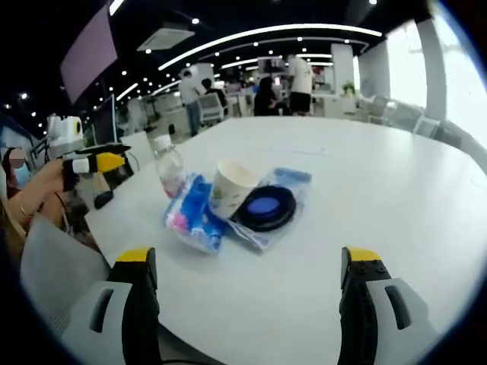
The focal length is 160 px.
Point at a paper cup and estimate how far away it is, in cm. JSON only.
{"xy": [233, 182], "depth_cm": 24.6}
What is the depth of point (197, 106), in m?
3.20
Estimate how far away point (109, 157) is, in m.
0.17
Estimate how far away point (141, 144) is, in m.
1.75
